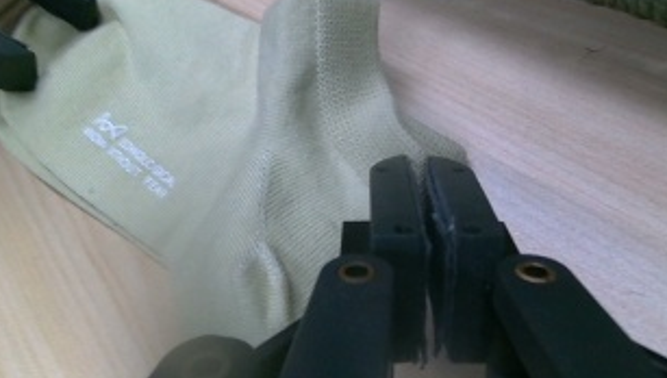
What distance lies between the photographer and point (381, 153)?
10.5 centimetres

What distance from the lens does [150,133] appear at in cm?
15.0

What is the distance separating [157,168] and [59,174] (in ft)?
0.149

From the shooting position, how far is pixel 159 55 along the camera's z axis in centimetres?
16.7

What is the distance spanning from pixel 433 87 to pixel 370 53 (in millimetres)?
22

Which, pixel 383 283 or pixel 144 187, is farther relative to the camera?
pixel 144 187

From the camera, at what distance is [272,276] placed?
101mm

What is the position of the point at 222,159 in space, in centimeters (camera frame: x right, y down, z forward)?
(-3.0, -0.8, 13.1)

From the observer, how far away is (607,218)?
0.098 metres

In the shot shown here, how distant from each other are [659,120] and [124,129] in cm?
15.3

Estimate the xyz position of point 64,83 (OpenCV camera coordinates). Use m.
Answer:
(-0.096, -0.038, 0.176)

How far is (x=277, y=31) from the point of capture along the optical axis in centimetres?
13.7

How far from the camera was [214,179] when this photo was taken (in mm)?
128

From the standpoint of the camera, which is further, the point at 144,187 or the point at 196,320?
the point at 144,187

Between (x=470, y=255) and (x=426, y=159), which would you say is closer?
(x=470, y=255)

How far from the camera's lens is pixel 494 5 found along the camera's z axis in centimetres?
13.2

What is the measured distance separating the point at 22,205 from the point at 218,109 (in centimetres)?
8.0
